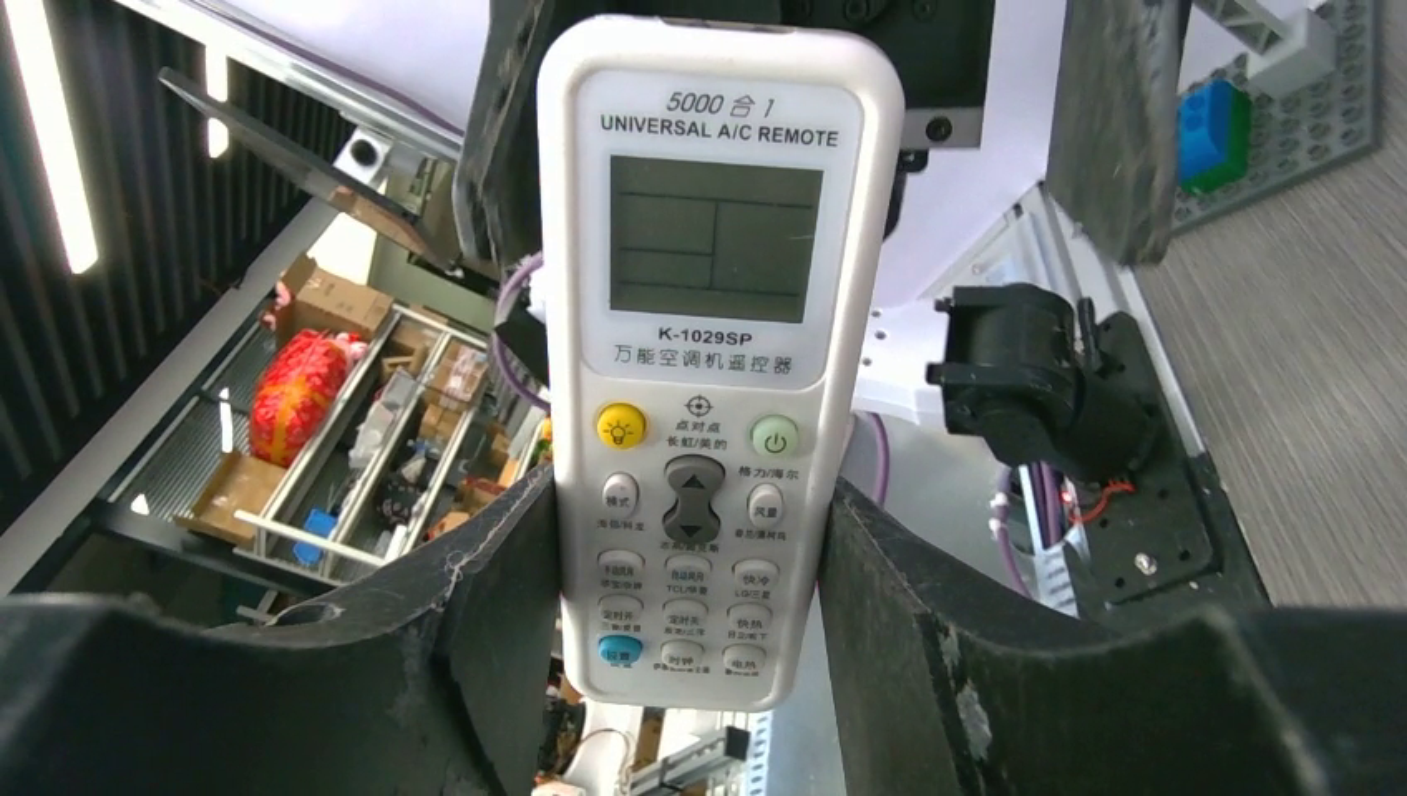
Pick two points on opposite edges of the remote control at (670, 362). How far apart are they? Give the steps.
True size ≈ 4.8 cm
Endpoints: (549, 355), (855, 374)
Apparent size = √((855 - 549)² + (374 - 355)²) = 307 px
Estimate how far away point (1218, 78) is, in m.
0.454
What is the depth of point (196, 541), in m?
3.630
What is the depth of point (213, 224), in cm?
378.0
